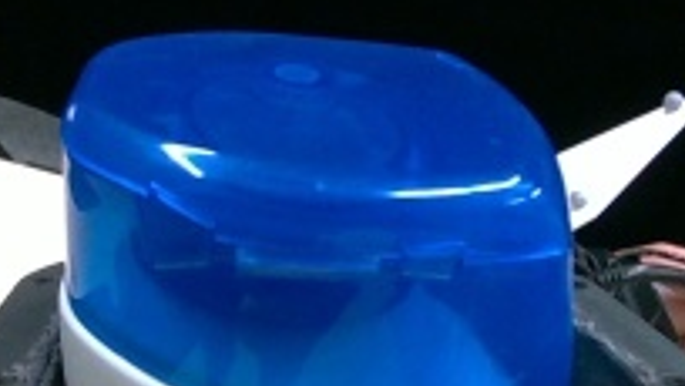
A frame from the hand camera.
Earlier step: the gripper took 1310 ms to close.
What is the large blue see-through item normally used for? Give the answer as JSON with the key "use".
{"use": "storing small items inside and keeping them covered"}
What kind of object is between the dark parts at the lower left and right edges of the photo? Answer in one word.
Container
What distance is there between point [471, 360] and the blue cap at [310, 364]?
16mm
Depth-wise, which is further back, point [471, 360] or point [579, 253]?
point [579, 253]
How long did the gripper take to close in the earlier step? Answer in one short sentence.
The gripper took 1310 ms to close.
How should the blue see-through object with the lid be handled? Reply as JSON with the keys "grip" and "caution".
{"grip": "hold it gently by the sides of the body", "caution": "do not squeeze too hard or lift it by the lid"}
